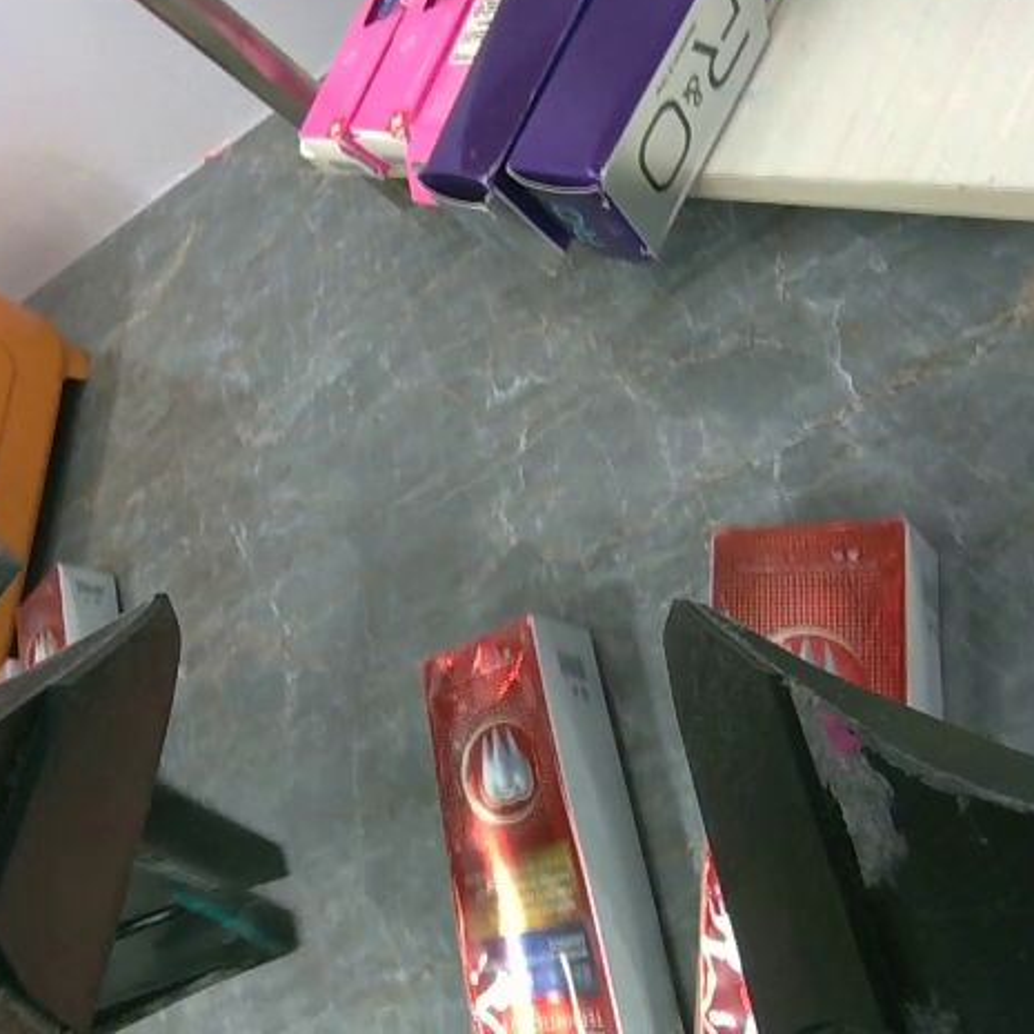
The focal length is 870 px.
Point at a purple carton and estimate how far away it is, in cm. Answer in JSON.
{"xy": [630, 112], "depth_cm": 25.3}
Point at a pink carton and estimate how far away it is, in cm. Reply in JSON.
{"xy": [325, 143], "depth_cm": 39.2}
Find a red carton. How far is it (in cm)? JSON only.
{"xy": [843, 594], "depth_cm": 24.1}
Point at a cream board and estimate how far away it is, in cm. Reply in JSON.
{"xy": [941, 90], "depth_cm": 24.3}
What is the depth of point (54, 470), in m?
0.696
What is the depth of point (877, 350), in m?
0.298
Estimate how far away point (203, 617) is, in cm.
50.7
